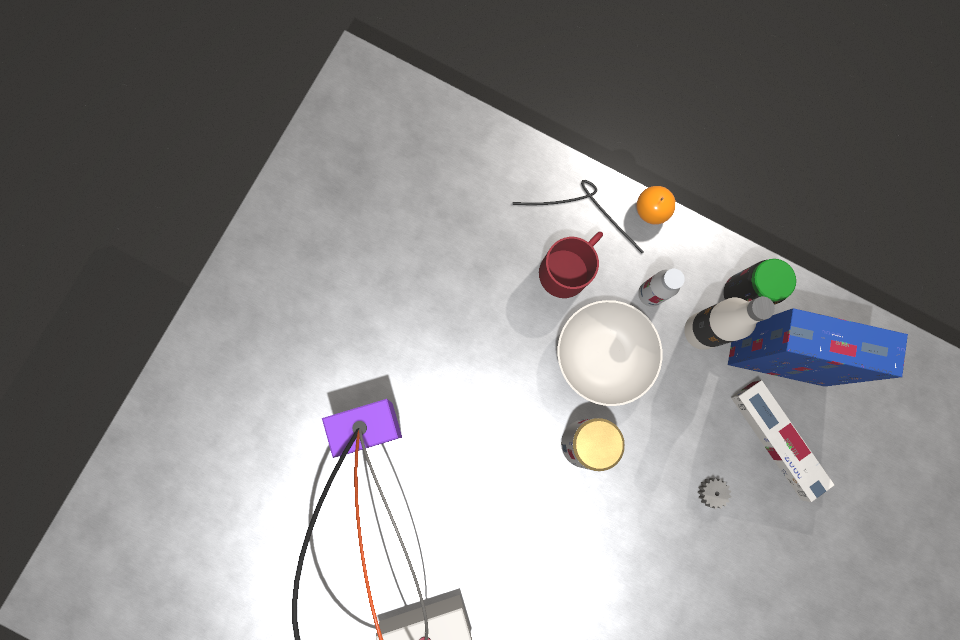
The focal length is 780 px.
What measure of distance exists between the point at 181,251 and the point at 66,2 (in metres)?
0.744

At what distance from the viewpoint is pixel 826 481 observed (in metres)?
1.188

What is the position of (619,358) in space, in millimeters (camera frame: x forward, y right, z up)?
(1227, 219, -60)

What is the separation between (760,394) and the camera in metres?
1.201

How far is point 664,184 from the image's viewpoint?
2.086 meters

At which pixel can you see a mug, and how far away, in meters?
[569, 266], 1.243 meters

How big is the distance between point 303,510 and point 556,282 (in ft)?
1.666

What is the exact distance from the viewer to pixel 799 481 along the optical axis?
1.186 metres

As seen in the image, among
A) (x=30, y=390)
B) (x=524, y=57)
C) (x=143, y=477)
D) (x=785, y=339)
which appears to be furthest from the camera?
(x=524, y=57)

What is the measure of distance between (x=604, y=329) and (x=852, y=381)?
0.368 m

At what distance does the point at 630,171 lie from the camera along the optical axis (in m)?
2.086

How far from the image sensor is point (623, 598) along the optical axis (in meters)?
1.179

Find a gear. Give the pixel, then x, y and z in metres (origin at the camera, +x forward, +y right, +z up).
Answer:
[714, 493], at (1.186, 0.355, -0.263)

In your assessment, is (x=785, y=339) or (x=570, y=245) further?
(x=570, y=245)

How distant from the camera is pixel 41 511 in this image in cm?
187.3

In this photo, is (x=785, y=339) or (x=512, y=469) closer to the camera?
(x=785, y=339)

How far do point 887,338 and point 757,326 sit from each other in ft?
0.569

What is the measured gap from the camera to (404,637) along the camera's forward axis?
1063 mm

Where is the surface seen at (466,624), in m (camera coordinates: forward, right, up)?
(1.072, -0.019, -0.417)
